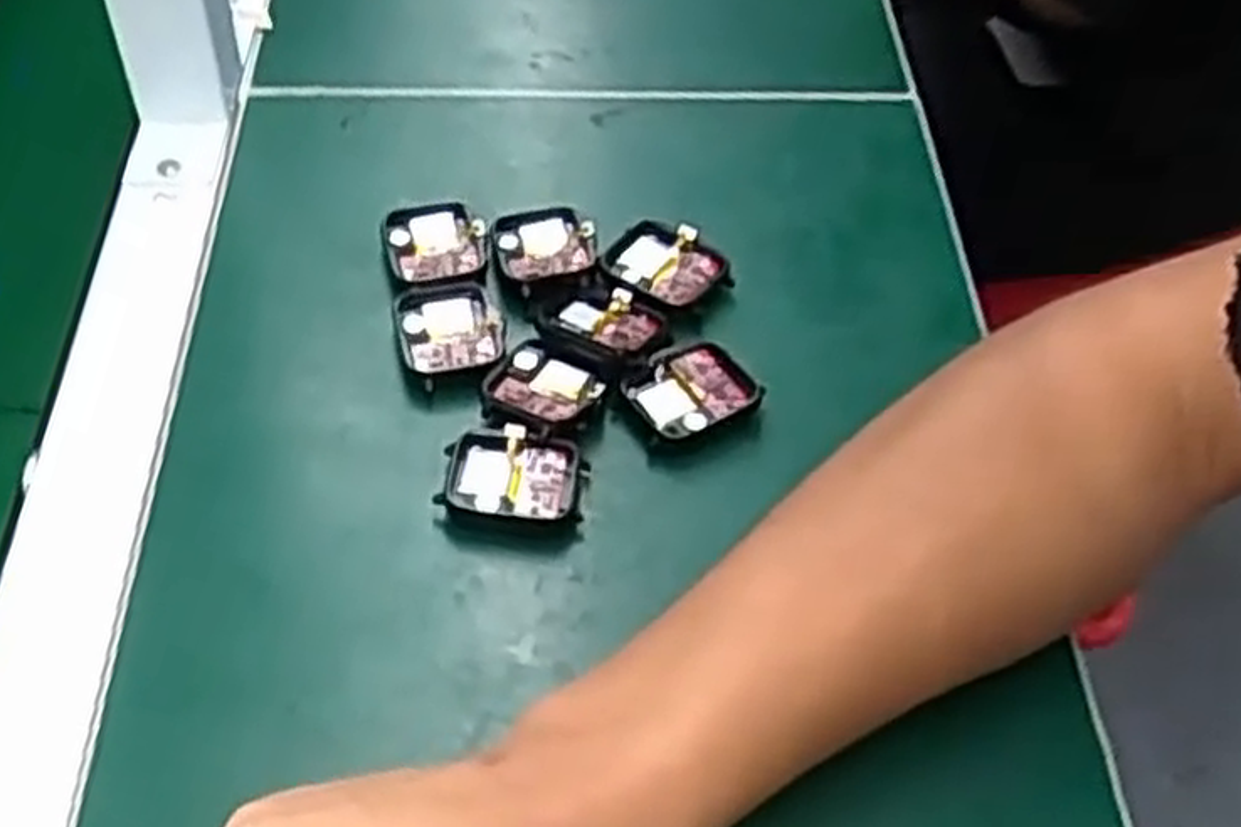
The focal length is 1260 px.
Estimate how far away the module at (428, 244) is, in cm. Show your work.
Opposite edges: (383, 244), (487, 244)
Actual size ≈ 4.1 cm
Size in the image = 487 - 383 = 104 px
Distance from the camera = focal length × actual size / size in the image = 1260 × 4.1 / 104 = 49.7 cm
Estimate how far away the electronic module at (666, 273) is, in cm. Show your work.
Opposite edges: (626, 231), (705, 303)
Actual size ≈ 4.2 cm
Size in the image = √((705 - 626)² + (303 - 231)²) = 107 px
Distance from the camera = focal length × actual size / size in the image = 1260 × 4.2 / 107 = 49.5 cm
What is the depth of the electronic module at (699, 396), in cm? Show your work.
Opposite edges: (640, 429), (745, 369)
Actual size ≈ 4.3 cm
Size in the image = √((745 - 640)² + (429 - 369)²) = 121 px
Distance from the camera = focal length × actual size / size in the image = 1260 × 4.3 / 121 = 44.8 cm
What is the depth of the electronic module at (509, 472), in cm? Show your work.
Opposite edges: (443, 478), (586, 478)
Actual size ≈ 4.8 cm
Size in the image = 586 - 443 = 143 px
Distance from the camera = focal length × actual size / size in the image = 1260 × 4.8 / 143 = 42.3 cm
